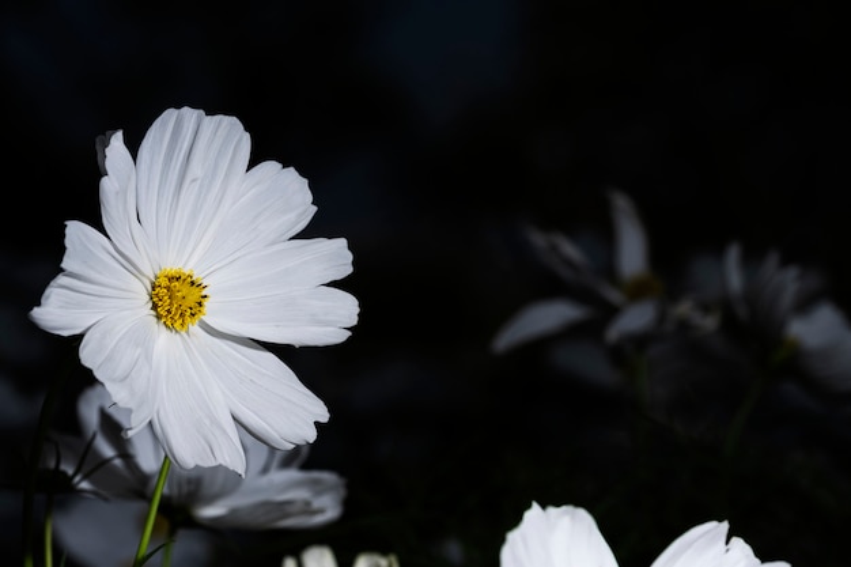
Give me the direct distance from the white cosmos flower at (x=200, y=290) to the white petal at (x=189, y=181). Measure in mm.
Approximately 22 millimeters

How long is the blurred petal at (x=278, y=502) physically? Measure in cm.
Approximately 4 centimeters

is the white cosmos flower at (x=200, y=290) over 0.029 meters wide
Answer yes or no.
Yes

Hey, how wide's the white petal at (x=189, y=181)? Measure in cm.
Approximately 2 centimeters

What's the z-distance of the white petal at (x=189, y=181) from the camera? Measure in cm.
Approximately 35 centimeters

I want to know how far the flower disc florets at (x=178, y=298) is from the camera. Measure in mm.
Approximately 355 millimeters

